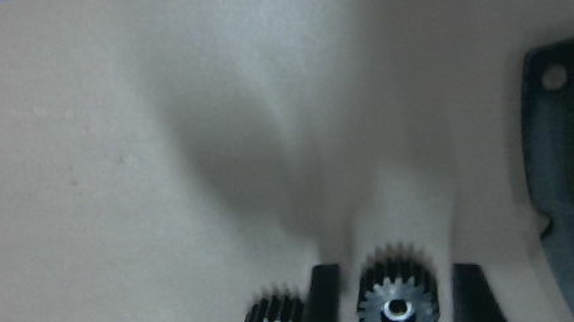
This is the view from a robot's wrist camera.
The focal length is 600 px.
The small dark bearing gear at (399, 304) is at a depth of 15.7 cm.
